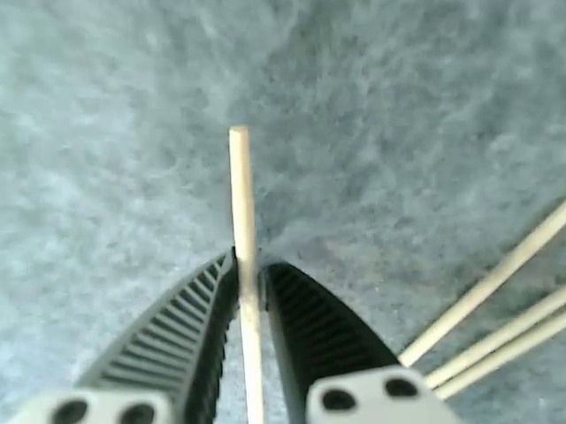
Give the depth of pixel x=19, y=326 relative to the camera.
6.1in
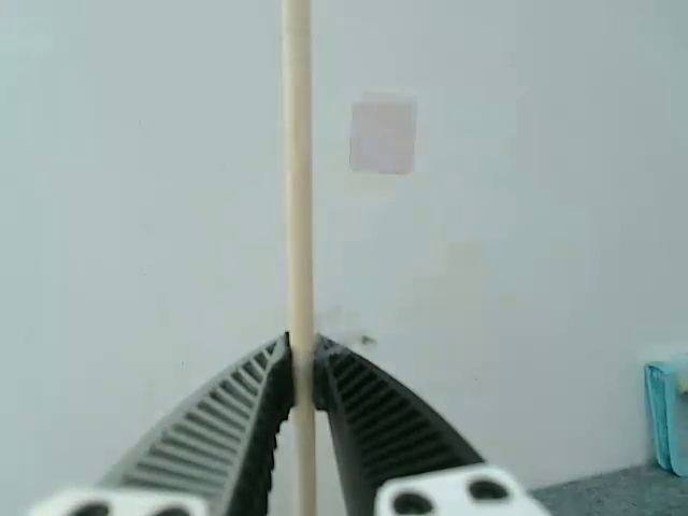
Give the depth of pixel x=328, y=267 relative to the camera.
16.4in
